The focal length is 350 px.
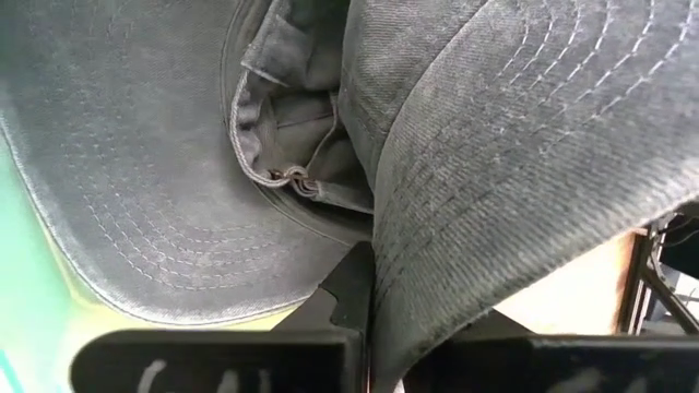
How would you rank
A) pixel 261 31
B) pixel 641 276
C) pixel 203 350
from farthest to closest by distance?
pixel 641 276
pixel 261 31
pixel 203 350

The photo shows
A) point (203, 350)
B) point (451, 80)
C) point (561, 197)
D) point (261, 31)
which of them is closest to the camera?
point (203, 350)

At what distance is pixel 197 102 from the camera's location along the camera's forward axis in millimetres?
132

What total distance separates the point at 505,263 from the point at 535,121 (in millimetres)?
28

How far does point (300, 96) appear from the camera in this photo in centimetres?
15.8

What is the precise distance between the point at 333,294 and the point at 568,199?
4.5 centimetres

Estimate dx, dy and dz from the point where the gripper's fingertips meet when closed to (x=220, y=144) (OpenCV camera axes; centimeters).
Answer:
(-6.4, -4.1, 3.4)

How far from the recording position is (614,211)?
5.0cm

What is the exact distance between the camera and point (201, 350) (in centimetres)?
3.4

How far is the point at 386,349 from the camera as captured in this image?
2.74 inches

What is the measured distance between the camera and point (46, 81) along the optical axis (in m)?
0.108

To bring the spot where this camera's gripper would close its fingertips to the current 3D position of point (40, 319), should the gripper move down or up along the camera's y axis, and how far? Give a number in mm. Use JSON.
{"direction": "down", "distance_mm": 29}

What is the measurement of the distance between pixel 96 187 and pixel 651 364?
0.485ft

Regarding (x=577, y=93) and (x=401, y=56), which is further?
(x=401, y=56)

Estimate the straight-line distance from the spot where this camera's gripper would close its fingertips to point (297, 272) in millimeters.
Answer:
61

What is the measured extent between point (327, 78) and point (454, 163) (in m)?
0.100

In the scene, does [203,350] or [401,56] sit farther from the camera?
[401,56]

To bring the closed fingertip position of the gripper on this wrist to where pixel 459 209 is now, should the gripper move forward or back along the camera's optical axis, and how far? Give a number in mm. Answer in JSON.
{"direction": "back", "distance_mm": 43}

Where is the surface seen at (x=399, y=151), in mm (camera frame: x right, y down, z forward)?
(12, -12, 89)

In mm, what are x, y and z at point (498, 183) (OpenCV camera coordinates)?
(26, -3, 64)

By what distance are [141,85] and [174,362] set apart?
0.115 meters

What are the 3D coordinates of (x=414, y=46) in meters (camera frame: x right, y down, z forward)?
(0.017, -0.043, 0.098)

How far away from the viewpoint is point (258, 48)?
0.134 metres

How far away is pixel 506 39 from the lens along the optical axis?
7.8 centimetres

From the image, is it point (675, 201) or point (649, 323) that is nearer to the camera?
point (675, 201)

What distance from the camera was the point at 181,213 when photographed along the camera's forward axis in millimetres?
143
